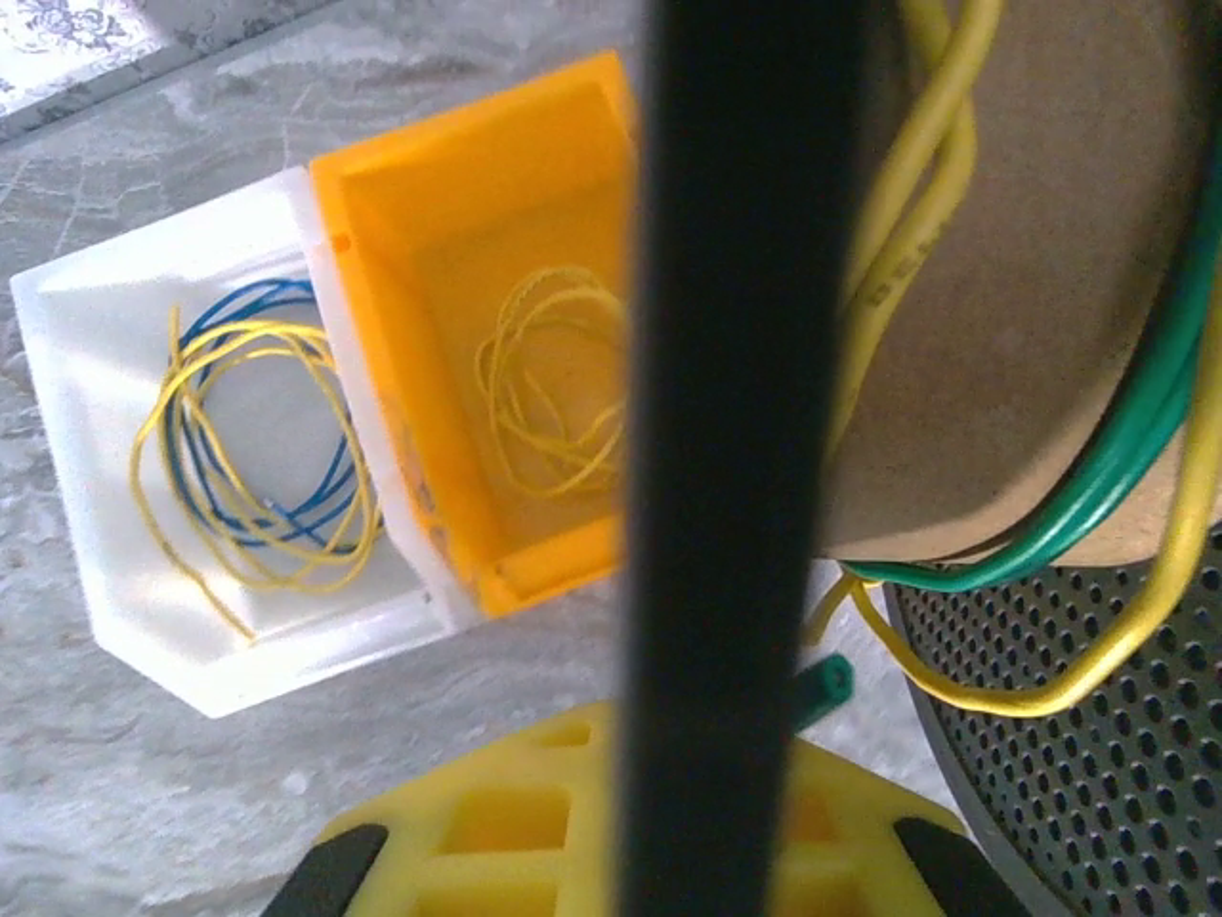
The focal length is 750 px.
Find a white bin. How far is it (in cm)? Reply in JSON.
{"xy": [96, 325], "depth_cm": 28.7}
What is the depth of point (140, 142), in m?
0.366
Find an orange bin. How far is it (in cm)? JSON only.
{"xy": [449, 230], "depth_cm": 31.5}
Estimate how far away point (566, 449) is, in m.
0.314
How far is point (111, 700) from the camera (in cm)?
33.9
